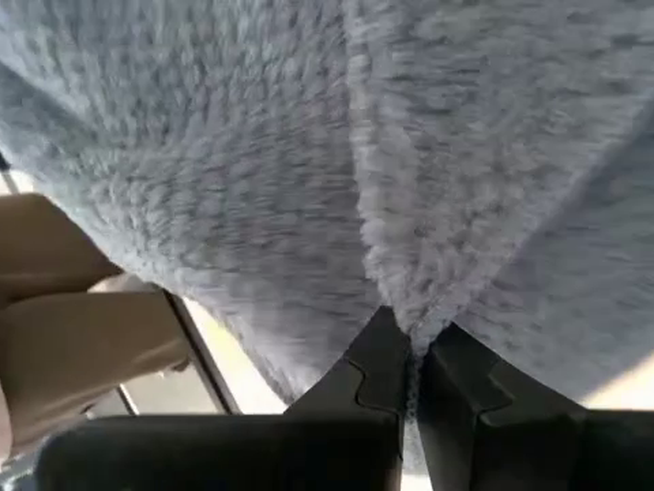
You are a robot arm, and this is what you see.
[request] What is the true 3D distance from the surface at (254, 389) to the surface at (386, 334)? Round it.
[reply] 16 cm.
[request] What is the true 3D distance from the surface at (402, 388) to the surface at (555, 396)? Round it.
[reply] 2 cm.
[request] What is the true 3D distance from the surface at (391, 367) to the surface at (108, 450)? Round it.
[reply] 4 cm.
[request] How far does the camera sit from the surface at (254, 389)? Round it.
[reply] 23 cm.
